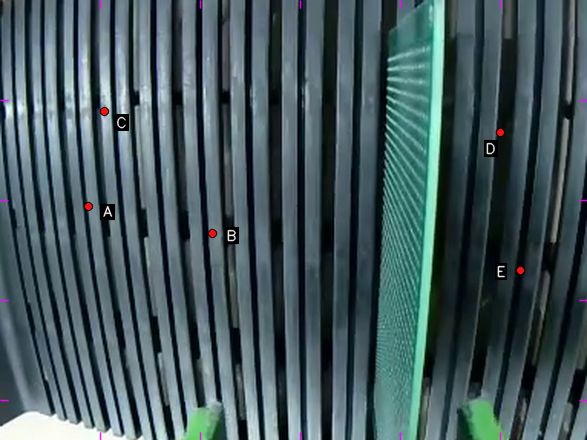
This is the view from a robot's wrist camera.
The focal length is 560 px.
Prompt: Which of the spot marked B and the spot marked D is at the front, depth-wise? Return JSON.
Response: {"value": "spot marked D"}

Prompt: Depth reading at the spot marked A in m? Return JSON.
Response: {"value_m": 0.186}

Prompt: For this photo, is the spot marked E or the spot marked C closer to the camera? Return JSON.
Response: {"value": "spot marked E"}

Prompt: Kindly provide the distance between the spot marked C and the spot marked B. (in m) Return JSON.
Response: {"value_m": 0.055}

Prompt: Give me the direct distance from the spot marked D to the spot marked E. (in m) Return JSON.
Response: {"value_m": 0.040}

